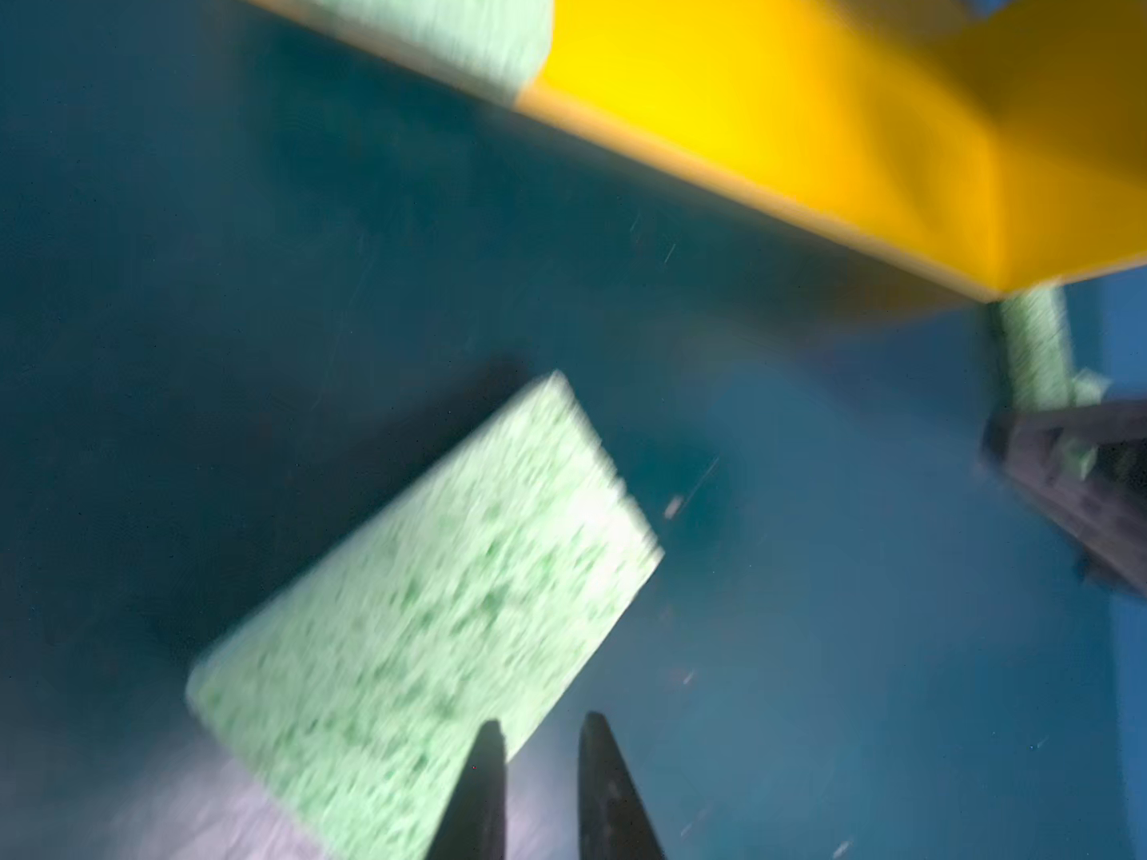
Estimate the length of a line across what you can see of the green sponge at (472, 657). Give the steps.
True size ≈ 7.2 cm
Edge pixels: (363, 526), (533, 730)
Size in pixels = sqrt((533 - 363)^2 + (730 - 526)^2) = 266 px
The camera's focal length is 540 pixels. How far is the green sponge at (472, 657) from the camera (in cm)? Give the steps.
Depth = focal length * true size / size in pixels = 540 * 7.2 / 266 = 14.6 cm
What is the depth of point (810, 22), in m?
0.268
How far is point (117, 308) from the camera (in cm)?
12.1
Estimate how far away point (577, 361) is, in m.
0.190
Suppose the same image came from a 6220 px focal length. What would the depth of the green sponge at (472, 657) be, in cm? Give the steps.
Depth = focal length * true size / size in pixels = 6220 * 7.2 / 266 = 168.4 cm
